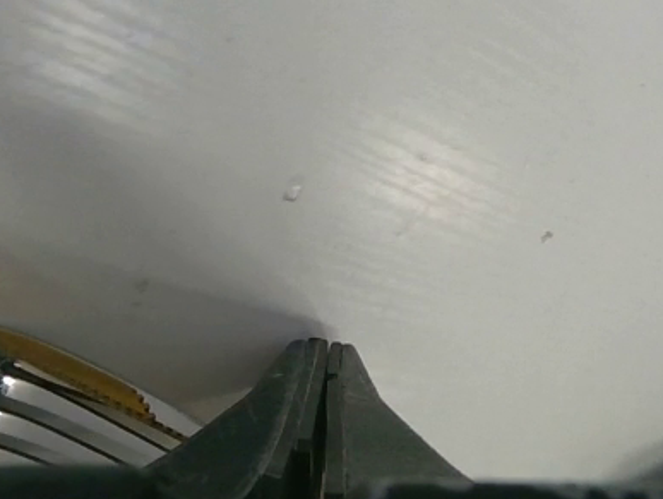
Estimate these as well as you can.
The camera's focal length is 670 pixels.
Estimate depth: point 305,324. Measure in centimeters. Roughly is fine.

Approximately 15 cm

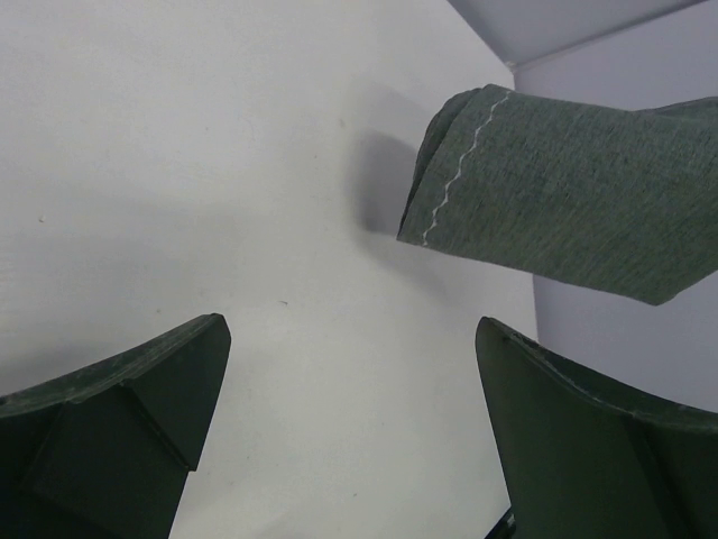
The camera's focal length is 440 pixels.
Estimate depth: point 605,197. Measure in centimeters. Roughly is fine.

Approximately 28 cm

